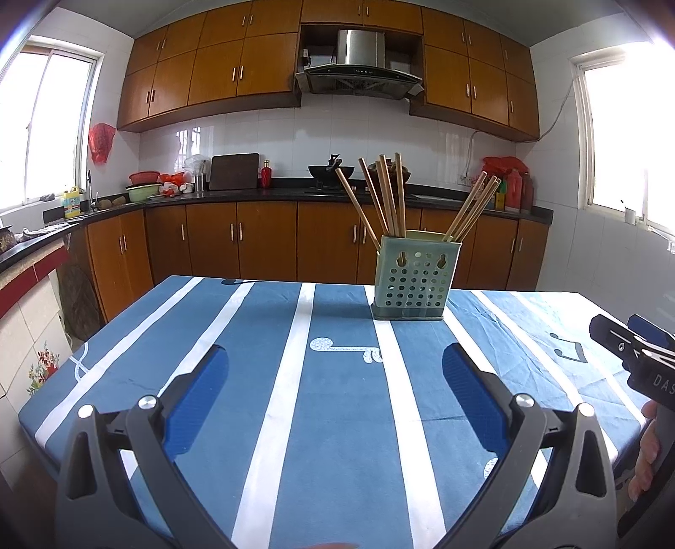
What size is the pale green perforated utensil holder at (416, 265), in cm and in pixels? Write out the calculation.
True size: about 15.2 cm
Opposite edges: (410, 319), (421, 231)
Size in the image = sqrt((421 - 410)^2 + (319 - 231)^2) = 89 px
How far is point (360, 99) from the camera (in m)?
1.723
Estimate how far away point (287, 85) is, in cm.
136.0
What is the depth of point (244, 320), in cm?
39.4
